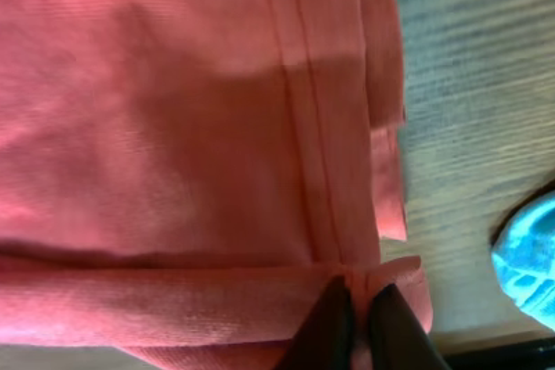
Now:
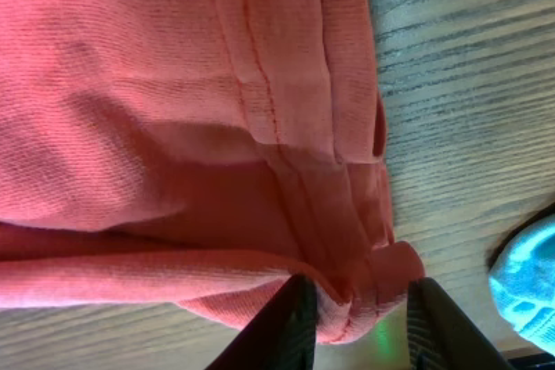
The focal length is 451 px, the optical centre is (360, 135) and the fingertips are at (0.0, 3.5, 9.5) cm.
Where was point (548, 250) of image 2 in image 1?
[545, 224]
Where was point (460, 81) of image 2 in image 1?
[461, 65]
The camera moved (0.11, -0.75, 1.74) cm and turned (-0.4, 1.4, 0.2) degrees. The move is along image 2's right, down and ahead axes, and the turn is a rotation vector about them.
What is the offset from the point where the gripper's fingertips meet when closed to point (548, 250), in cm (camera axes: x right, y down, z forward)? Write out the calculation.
In image 1: (545, 224)
Lens distortion: small
Without the rotation = (545, 224) rotated by (0.4, -1.4, -0.2) degrees = (532, 219)
Disparity in y = 219 − 250 = -31 px
Pixels from centre = 219 − 135 = 84 px
Depth = (focal length × move down − pixels from centre × move ahead) / disparity = (451 × (-0.75) − 84 × 1.74) / (-31) = (-338.25 − 146.16) / (-31) = -484.41 / (-31) = 15.6 cm
Right of the camera = (x − centre x) × depth / focal length = (548 − 360) × 15.6 / 451 = 6.5 cm
Down from the camera = (y − centre y) × depth / focal length = (250 − 135) × 15.6 / 451 = 4.0 cm
From the fingertips = (right, down, depth) − fingertips = (6.5, 4.0, 15.6) − (0.0, 3.5, 9.5) = (6.5, 0.5, 6.1) cm
Between the fingers? no
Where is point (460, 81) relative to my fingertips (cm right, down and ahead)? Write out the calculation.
In image 1: (461, 65)
Lens distortion: small
Without the rotation = (461, 65) rotated by (0.4, -1.4, -0.2) degrees = (449, 62)
Disparity in y = 62 − 81 = -19 px
Pixels from centre = 62 − 135 = -73 px
Depth = (focal length × move down − pixels from centre × move ahead) / disparity = (451 × (-0.75) − (-73) × 1.74) / (-19) = (-338.25 − (-127.02)) / (-19) = -211.23 / (-19) = 11.1 cm
Right of the camera = (x − centre x) × depth / focal length = (460 − 360) × 11.1 / 451 = 2.5 cm
Down from the camera = (y − centre y) × depth / focal length = (81 − 135) × 11.1 / 451 = -1.3 cm
From the fingertips = (right, down, depth) − fingertips = (2.5, -1.3, 11.1) − (0.0, 3.5, 9.5) = (2.5, -4.8, 1.6) cm
Between the fingers? no
